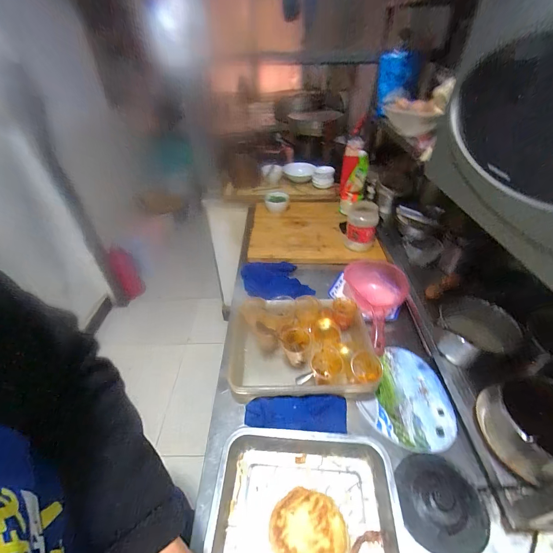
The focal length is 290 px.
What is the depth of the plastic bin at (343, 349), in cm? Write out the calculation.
Endpoints: (227, 366), (381, 366)
True span ≈ 36.1 cm
Span in pixels = 381 - 227 = 154 px
Distance = focal length * true span / span in pixels = 290 * 36.1 / 154 = 68.0 cm
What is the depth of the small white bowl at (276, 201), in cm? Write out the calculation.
Endpoints: (264, 201), (289, 201)
True span ≈ 10.4 cm
Span in pixels = 289 - 264 = 25 px
Distance = focal length * true span / span in pixels = 290 * 10.4 / 25 = 120.6 cm
